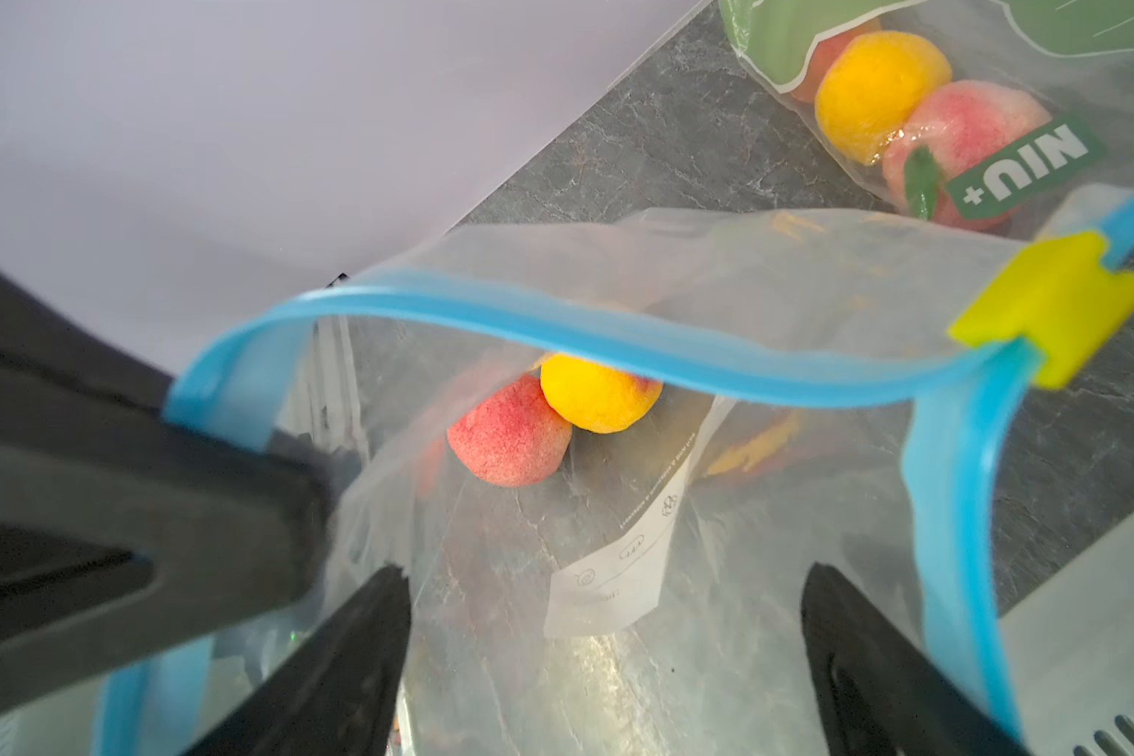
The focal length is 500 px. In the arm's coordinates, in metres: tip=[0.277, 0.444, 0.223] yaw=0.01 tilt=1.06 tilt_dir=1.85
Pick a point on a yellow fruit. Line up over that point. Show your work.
Yellow fruit: pixel (599, 393)
Where the gripper would land: (779, 621)
Error right in the picture ≈ -0.067 m
Error up in the picture ≈ 0.100 m
Picture right, in the arm's axes = (cos(yaw), sin(yaw)) = (cos(0.01), sin(0.01)) = (1.000, 0.010)
Picture up, in the arm's axes = (-sin(yaw), cos(yaw)) = (-0.010, 1.000)
Move = error right * picture right + error up * picture up = -0.067 * (1.000, 0.010) + 0.100 * (-0.010, 1.000) = (-0.068, 0.099) m
Target = tip + move = (0.277, 0.444) + (-0.068, 0.099) = (0.209, 0.543) m
Distance to move = sqrt((-0.068)^2 + 0.099^2) = 0.120 m
Lined up to begin with (within 0.02 m)? 0.120 >= 0.02, so no
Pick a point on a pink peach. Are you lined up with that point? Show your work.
Pink peach: pixel (510, 433)
Where the gripper would land: (779, 621)
Error right in the picture ≈ -0.130 m
Error up in the picture ≈ 0.089 m
Picture right, in the arm's axes = (cos(yaw), sin(yaw)) = (cos(0.01), sin(0.01)) = (1.000, 0.010)
Picture up, in the arm's axes = (-sin(yaw), cos(yaw)) = (-0.010, 1.000)
Move = error right * picture right + error up * picture up = -0.130 * (1.000, 0.010) + 0.089 * (-0.010, 1.000) = (-0.131, 0.088) m
Target = tip + move = (0.277, 0.444) + (-0.131, 0.088) = (0.146, 0.532) m
Distance to move = sqrt((-0.131)^2 + 0.088^2) = 0.158 m
Lined up (within 0.02 m)? 0.158 >= 0.02, so no
